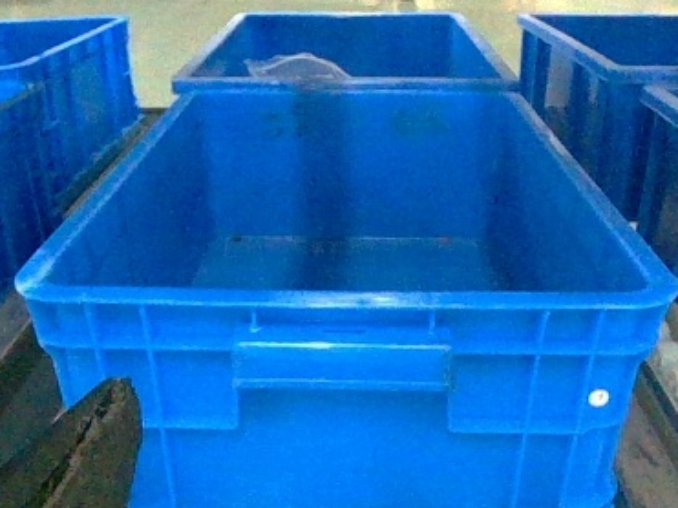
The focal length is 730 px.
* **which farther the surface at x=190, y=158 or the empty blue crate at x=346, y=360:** the surface at x=190, y=158
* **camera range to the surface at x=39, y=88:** 0.748 m
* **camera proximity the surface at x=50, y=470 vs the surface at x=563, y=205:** the surface at x=50, y=470
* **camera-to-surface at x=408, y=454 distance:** 0.385 m
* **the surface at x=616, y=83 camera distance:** 0.762 m
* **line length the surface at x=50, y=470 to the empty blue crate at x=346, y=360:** 0.263 m
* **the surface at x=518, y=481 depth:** 0.386 m
